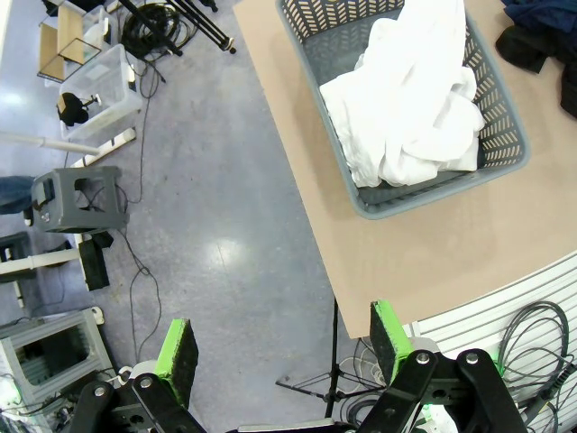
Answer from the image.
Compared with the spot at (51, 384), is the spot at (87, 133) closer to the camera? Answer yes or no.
no
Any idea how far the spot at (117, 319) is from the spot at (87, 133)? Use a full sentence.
Going straight from the spot at (117, 319) to the spot at (87, 133) covers 1.09 m.
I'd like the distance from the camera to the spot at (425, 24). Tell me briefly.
The camera depth at the spot at (425, 24) is 0.30 m.
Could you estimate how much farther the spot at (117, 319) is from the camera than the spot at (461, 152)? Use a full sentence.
The depth gap between the spot at (461, 152) and the farther spot at (117, 319) is 1.33 m.
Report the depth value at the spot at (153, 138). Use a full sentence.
The photo places the spot at (153, 138) at a depth of 1.52 m.
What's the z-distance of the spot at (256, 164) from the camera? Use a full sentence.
Looking through the camera, the spot at (256, 164) is about 1.40 m away.
